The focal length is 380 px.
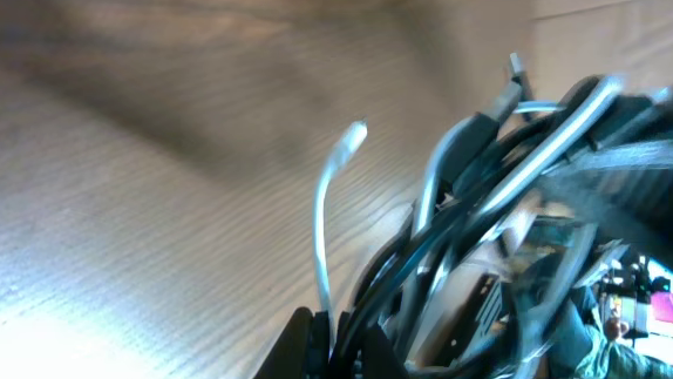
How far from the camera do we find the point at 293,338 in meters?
0.07

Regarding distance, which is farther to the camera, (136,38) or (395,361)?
(136,38)

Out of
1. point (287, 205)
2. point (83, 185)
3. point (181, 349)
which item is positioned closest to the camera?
point (83, 185)

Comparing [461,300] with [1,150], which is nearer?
[1,150]

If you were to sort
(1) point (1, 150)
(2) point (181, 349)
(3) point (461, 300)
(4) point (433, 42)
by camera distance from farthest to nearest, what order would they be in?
1. (3) point (461, 300)
2. (4) point (433, 42)
3. (2) point (181, 349)
4. (1) point (1, 150)

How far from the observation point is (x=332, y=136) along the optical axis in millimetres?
285

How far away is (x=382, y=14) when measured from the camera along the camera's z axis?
0.33 m

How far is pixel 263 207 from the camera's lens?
0.780 ft

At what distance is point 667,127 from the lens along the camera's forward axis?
13.1 centimetres

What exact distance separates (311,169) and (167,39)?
0.399 feet

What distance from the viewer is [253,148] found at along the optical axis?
0.23 metres

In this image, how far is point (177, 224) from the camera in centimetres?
19.5

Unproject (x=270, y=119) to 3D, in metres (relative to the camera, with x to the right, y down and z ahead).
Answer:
(-0.041, -0.044, 0.238)

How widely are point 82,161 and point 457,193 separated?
15.2 centimetres

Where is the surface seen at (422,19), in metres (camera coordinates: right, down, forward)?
(0.085, -0.168, 0.379)

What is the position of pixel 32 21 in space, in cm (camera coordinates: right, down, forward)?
(-11.7, -6.4, 14.4)

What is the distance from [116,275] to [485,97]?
0.50 m

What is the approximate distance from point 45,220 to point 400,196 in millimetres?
282

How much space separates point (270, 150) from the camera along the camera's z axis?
0.24m

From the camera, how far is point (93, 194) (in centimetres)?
16.4

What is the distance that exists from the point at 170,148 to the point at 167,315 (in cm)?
8.5

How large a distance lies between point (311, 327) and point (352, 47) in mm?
257

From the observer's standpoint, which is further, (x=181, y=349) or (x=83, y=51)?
(x=181, y=349)
